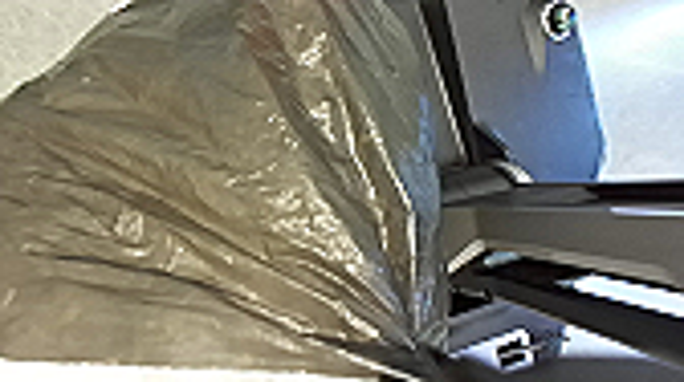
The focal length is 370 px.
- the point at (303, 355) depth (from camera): 12.0 centimetres
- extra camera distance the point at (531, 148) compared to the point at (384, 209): 38.1 centimetres
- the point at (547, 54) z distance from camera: 54.1 centimetres
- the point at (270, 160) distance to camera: 13.4 centimetres
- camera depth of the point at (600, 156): 55.2 centimetres
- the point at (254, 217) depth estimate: 13.1 centimetres
